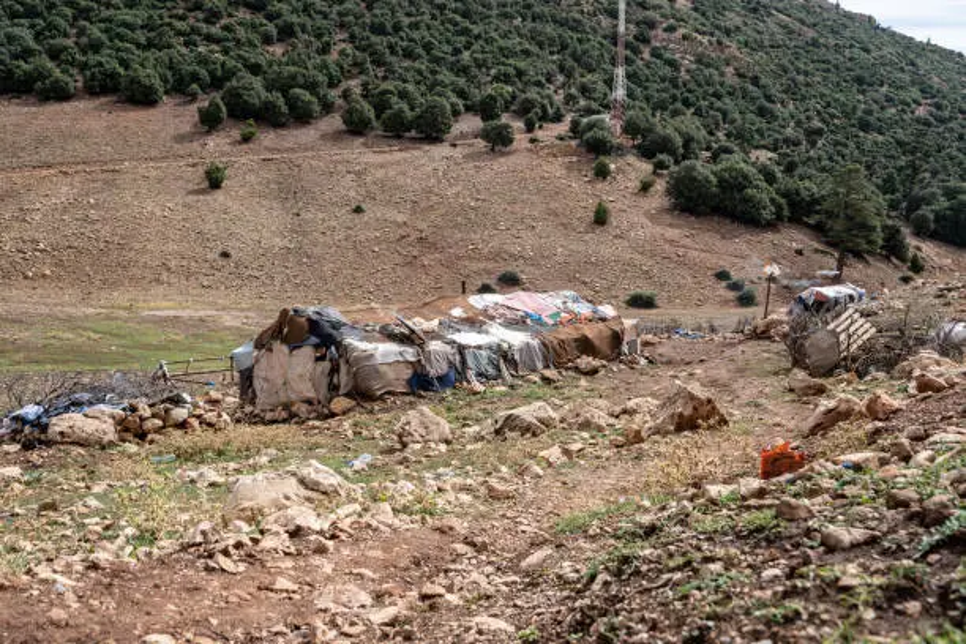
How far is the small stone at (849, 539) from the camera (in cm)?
522.3
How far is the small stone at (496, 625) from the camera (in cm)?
597.7
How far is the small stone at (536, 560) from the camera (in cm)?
745.9
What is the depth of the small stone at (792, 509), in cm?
598.4
